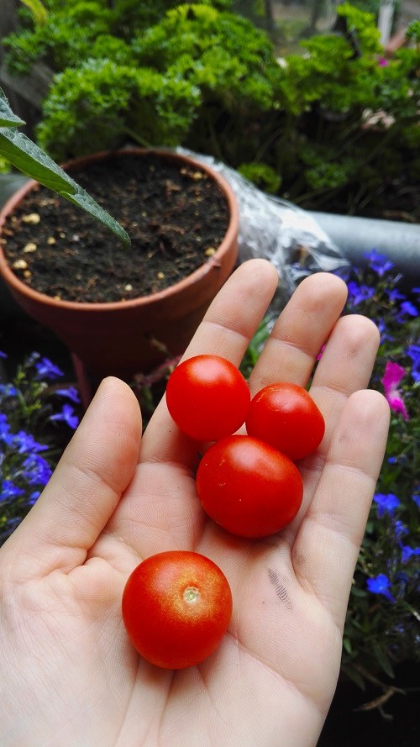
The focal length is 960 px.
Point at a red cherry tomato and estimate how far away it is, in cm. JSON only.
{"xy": [176, 608], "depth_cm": 23.5}
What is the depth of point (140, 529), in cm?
26.0
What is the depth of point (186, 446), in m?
0.279
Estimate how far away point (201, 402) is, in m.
0.267
